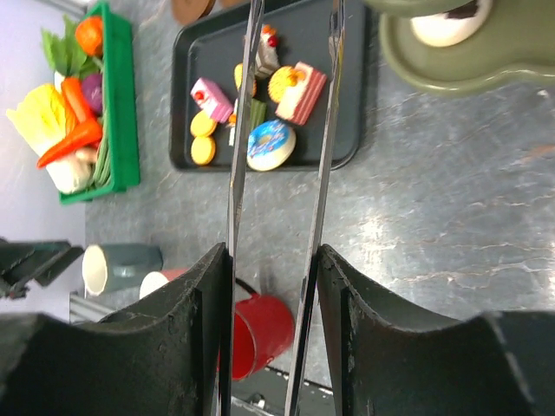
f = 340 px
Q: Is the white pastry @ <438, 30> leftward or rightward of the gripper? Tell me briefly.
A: The white pastry @ <438, 30>? right.
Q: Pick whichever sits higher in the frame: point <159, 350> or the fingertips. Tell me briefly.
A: In the frame, the fingertips appear higher than point <159, 350>.
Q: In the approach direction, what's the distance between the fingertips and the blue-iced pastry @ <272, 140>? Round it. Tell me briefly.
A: Looks like 0.25 metres.
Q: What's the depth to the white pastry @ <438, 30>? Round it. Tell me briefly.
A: Roughly 0.32 metres.
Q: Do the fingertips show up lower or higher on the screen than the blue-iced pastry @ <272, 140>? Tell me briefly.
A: The fingertips are lower in the camera image.
